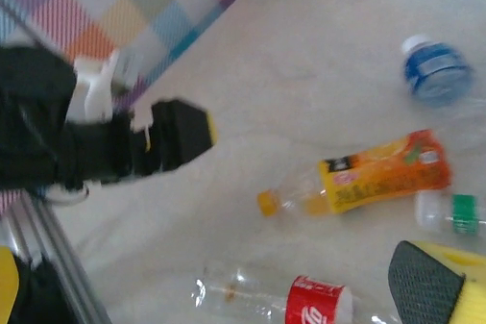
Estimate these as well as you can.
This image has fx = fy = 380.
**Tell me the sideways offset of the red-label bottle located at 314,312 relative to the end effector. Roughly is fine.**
103 mm right

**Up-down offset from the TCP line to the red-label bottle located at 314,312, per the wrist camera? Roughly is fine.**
229 mm down

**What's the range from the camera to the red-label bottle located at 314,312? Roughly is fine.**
approximately 335 mm

